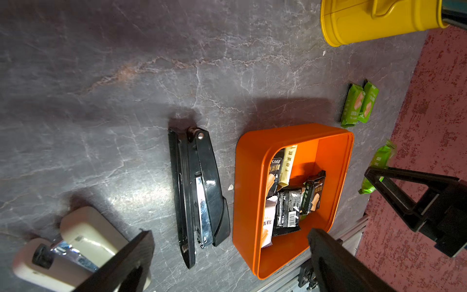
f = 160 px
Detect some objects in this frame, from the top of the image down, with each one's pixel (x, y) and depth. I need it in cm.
- yellow metal bucket: [343, 22], 21.4 cm
- orange plastic box: [328, 149], 29.4 cm
- black snack packet: [276, 164], 21.5 cm
- black snack packet: [310, 202], 29.0 cm
- white snack packet: [271, 203], 23.4 cm
- black snack packet: [288, 205], 26.0 cm
- black stapler: [201, 206], 18.2 cm
- white stapler: [89, 241], 12.9 cm

